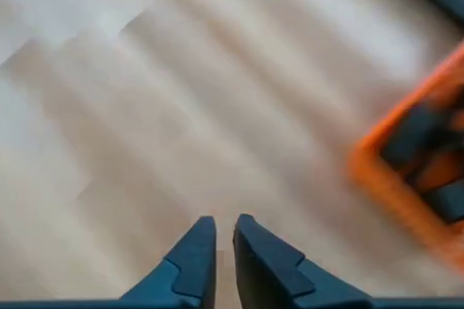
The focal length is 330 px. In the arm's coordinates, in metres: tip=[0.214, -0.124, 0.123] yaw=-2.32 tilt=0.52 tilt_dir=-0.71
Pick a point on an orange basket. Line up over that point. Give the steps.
Orange basket: pixel (448, 183)
Going straight down, the gripper lands at: (216, 228)
Gap right in the image ≈ 0.143 m
Gap up in the image ≈ 0.027 m
Image right, in the arm's axes = (cos(yaw), sin(yaw)) = (cos(-2.32), sin(-2.32)) = (-0.681, -0.732)
Image up, in the arm's axes = (-sin(yaw), cos(yaw)) = (0.732, -0.681)
Move = gap right · image right + gap up · image up = 0.143 · (-0.681, -0.732) + 0.027 · (0.732, -0.681) = (-0.078, -0.123) m
Goal = tip + move = (0.214, -0.124) + (-0.078, -0.123) = (0.136, -0.247) m
Distance to move = √((-0.078)² + (-0.123)²) = 0.146 m
Lined up already (within 0.02 m)? 0.146 ≥ 0.02, so no
